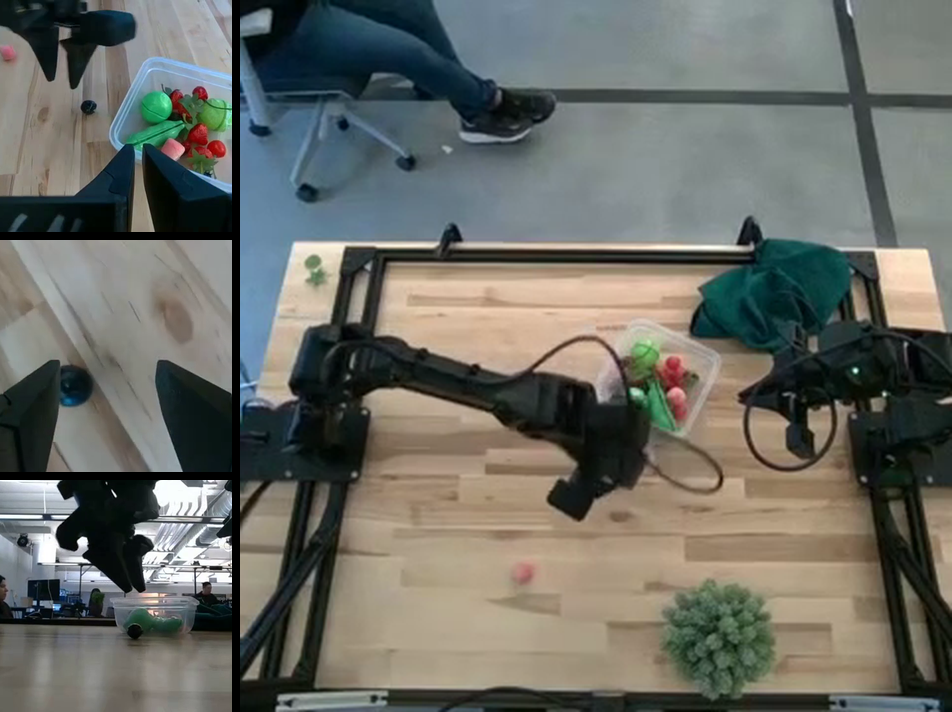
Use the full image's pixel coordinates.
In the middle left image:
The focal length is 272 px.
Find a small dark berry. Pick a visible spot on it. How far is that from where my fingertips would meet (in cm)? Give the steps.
Where the fingertips would meet: pixel (114, 374), depth ~ 11.0 cm
Small dark berry: pixel (74, 387), depth ~ 16.6 cm
Forward = object depth - fingertip depth = 16.6 - 11.0 = 5.6 cm
Right of the fingertips ~ -1.9 cm
Down from the fingertips ~ 1.8 cm
Straight-line distance = sqrt(forward**2 + right**2 + down**2) = sqrt(5.6**2 + (-1.9)**2 + 1.8**2) = 6.2 cm
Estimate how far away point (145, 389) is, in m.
0.173
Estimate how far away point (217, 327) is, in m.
0.171
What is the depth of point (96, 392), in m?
0.176
